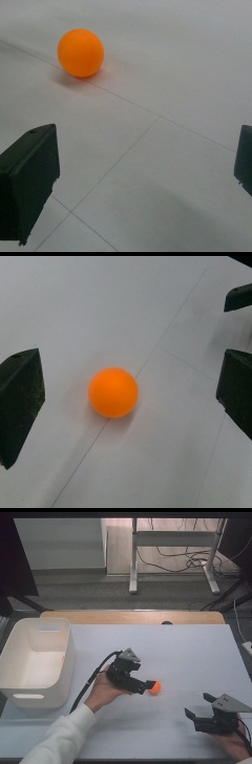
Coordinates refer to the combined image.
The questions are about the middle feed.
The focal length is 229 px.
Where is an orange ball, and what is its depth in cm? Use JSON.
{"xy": [112, 392], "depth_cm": 16.6}
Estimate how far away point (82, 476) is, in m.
0.168
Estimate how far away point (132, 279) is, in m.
0.292
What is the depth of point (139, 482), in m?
0.175
